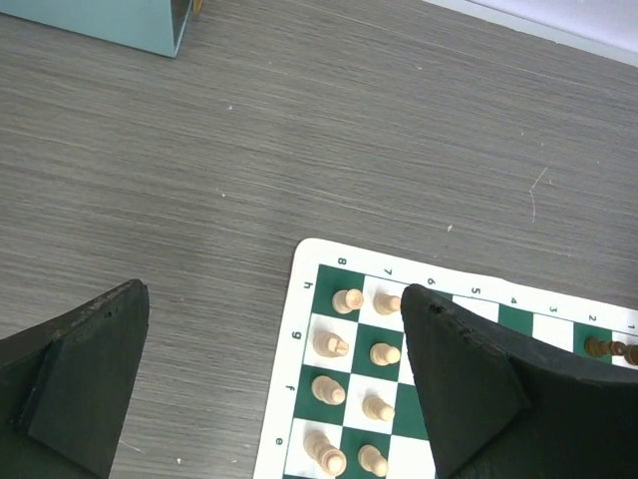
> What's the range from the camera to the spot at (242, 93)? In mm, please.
~342 mm.
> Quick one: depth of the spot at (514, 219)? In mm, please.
~381 mm.
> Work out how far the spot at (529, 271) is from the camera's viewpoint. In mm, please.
~374 mm.
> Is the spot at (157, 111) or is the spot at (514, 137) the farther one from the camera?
The spot at (514, 137).
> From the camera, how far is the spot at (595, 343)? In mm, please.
~362 mm.
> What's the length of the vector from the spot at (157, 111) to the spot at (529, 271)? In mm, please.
~329 mm.
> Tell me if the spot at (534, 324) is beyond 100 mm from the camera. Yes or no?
Yes.
